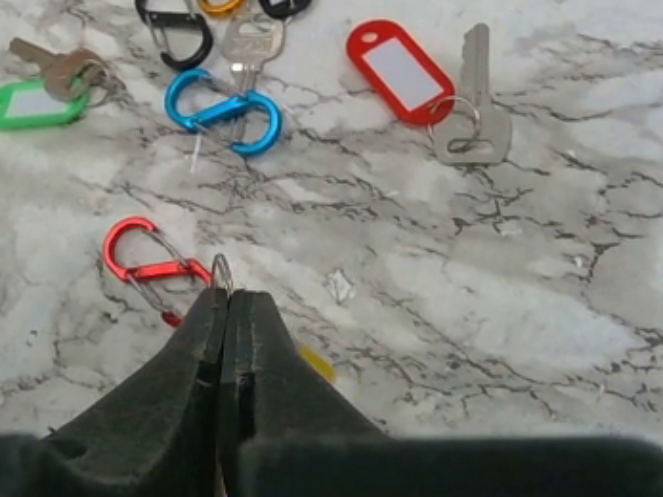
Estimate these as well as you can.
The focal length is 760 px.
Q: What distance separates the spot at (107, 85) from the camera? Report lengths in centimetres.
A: 29.3 centimeters.
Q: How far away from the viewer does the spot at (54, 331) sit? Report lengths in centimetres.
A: 26.6 centimeters.
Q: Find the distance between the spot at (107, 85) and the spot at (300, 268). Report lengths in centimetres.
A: 11.5 centimeters.
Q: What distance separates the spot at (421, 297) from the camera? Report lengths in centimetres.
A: 23.8 centimeters.
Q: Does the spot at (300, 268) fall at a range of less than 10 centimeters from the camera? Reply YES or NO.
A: NO.
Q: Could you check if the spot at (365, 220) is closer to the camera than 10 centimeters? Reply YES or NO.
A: NO.
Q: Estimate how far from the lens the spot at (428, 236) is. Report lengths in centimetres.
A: 24.4 centimeters.
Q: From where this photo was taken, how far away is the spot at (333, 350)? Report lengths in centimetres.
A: 24.0 centimeters.
